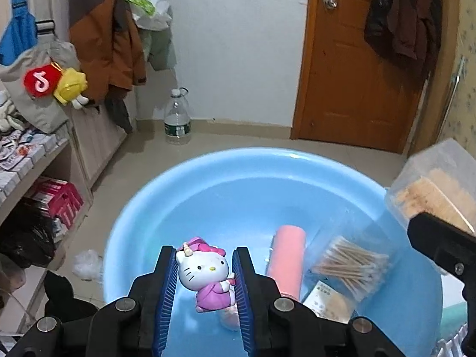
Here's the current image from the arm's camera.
Width-wise, the small cat figurine comes in at 2 centimeters.
Looking through the camera, the pink roll is about 23 centimeters away.
By my estimate, the small cat figurine is 11 centimeters from the camera.
The actual distance between the small cat figurine at <204, 268> and the pink roll at <285, 268> is close to 15 centimeters.
